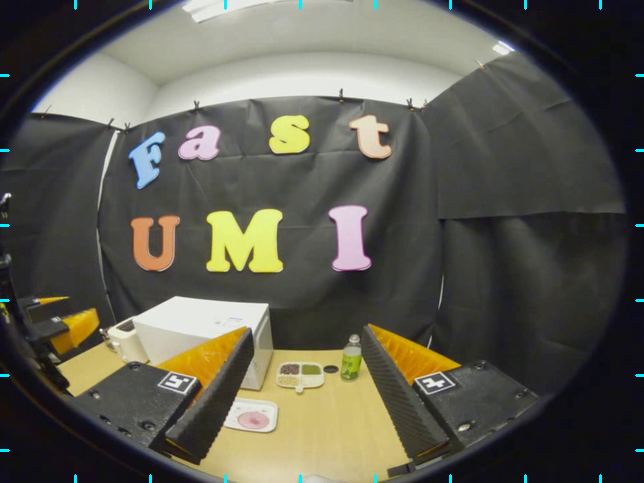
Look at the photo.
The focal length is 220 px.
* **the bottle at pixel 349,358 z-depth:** 556 millimetres
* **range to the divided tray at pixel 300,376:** 588 millimetres
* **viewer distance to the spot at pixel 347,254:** 902 millimetres
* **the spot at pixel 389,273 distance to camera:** 914 millimetres
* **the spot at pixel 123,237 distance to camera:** 762 millimetres
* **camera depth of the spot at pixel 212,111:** 834 millimetres
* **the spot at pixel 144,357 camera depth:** 443 millimetres
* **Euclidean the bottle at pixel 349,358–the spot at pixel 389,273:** 481 millimetres
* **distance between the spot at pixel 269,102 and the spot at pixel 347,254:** 960 millimetres
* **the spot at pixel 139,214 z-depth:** 783 millimetres
